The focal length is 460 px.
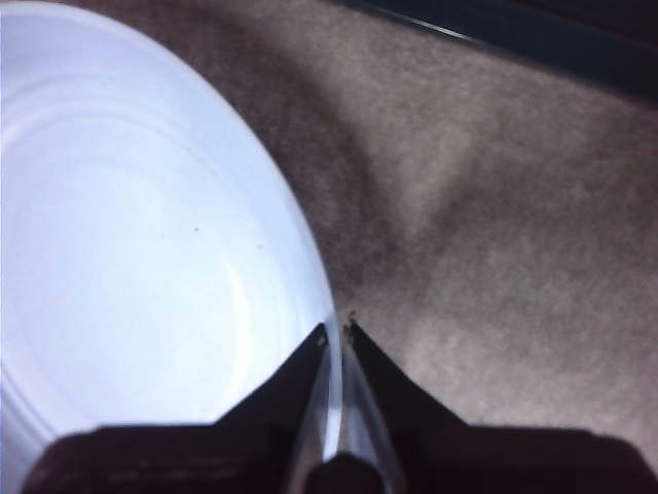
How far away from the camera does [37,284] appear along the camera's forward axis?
17.2cm

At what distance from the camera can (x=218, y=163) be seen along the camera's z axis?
0.469 ft

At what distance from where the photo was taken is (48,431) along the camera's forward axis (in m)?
0.181

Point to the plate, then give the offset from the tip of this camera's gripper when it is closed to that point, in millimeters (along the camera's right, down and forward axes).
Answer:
[133,256], offset (-70, -22, 26)

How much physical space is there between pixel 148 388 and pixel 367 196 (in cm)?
10.8

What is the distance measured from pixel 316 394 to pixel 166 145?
94 mm

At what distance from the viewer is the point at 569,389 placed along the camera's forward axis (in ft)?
0.420

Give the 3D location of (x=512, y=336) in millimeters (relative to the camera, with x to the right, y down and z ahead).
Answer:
(49, 25, 130)

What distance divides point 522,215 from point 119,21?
0.445 ft

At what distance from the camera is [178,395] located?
0.548ft

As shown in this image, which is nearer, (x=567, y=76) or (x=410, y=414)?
(x=410, y=414)

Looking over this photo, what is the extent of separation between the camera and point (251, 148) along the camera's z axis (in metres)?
0.138

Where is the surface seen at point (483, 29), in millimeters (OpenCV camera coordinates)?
(35, -52, 111)

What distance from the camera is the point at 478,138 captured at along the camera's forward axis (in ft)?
0.395

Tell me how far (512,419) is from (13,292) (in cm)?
18.0

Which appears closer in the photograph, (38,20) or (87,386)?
(38,20)

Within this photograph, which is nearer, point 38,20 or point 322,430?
point 322,430

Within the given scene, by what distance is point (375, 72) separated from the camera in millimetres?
125
